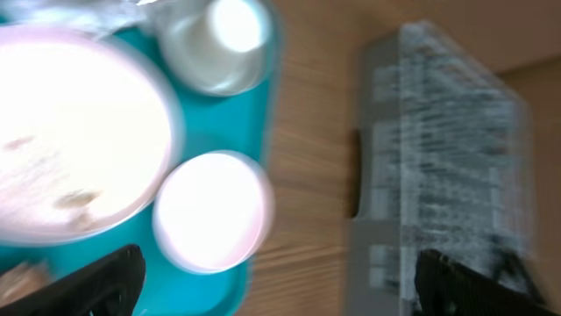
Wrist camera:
Query: Taking the point at column 129, row 33 as the reference, how far behind it is the point at column 475, row 140 in depth?
Result: 301 mm.
Query: Taking the point at column 93, row 295 as the reference, how far behind it is the point at column 85, row 118 in depth?
Result: 198 mm.
Query: Taking the point at column 175, row 33 as the reference, how far behind it is the point at column 390, row 290 in depth?
Result: 102 mm.
Query: At what distance from the camera does the point at column 60, row 98 appear?
Result: 258 mm.
